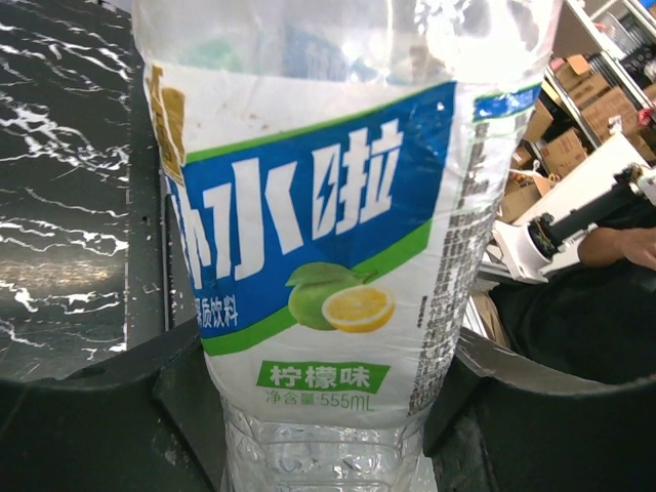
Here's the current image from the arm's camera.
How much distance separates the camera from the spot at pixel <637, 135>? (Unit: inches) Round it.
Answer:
~119 inches.
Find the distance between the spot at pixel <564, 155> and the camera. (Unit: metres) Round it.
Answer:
~3.52 metres.
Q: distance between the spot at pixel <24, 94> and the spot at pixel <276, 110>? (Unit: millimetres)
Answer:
~498 millimetres.
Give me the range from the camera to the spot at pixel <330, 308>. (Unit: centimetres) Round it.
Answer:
~7 centimetres.
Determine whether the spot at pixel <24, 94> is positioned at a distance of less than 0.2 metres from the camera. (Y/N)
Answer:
N.
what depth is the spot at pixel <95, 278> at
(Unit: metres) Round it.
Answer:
~0.37 metres.
